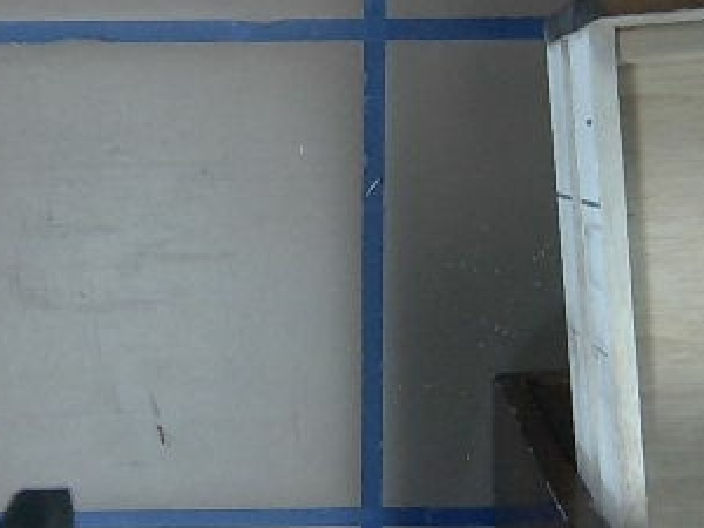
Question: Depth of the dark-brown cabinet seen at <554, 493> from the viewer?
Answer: Around 40.2 centimeters.

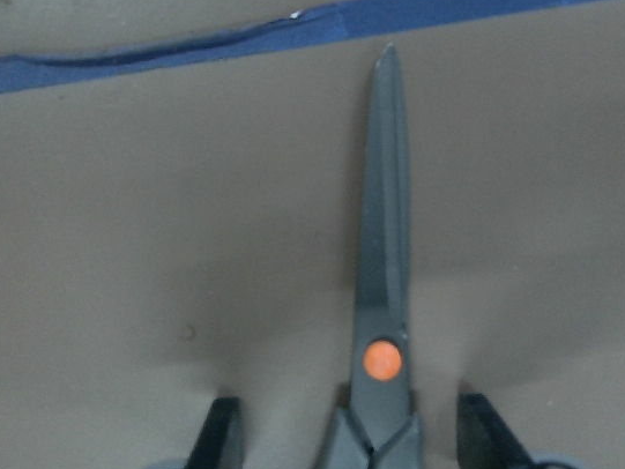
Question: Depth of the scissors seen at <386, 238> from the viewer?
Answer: Around 14.2 centimeters.

